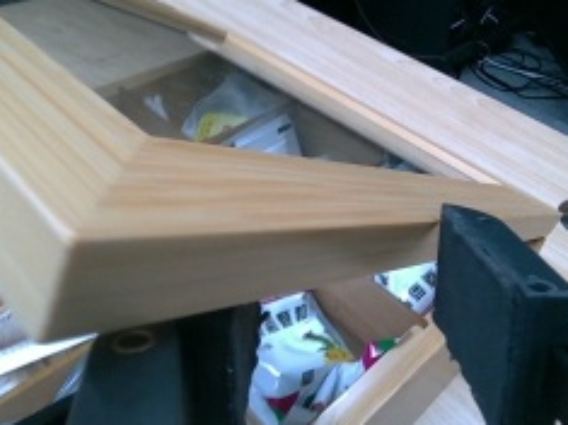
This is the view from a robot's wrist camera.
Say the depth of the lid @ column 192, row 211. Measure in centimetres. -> 6.7cm
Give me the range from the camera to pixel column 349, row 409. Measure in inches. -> 6.5in
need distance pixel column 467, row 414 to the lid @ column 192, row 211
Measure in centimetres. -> 22.4cm
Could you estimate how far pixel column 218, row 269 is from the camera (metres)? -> 0.069m
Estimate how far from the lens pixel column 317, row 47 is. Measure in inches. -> 20.2in
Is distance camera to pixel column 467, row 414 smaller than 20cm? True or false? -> false
